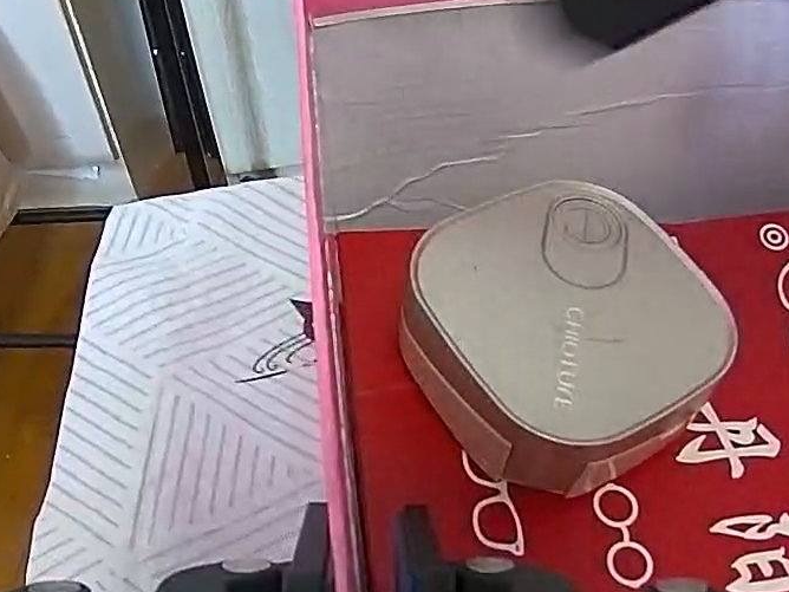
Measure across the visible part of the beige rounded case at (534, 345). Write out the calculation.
True span ~ 7.3 cm
Endpoints: (440, 415), (675, 244)
Span in the image = sqrt((675 - 440)**2 + (415 - 244)**2) = 291 px
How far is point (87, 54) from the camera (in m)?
1.099
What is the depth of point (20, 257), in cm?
119.6
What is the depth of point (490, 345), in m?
0.201
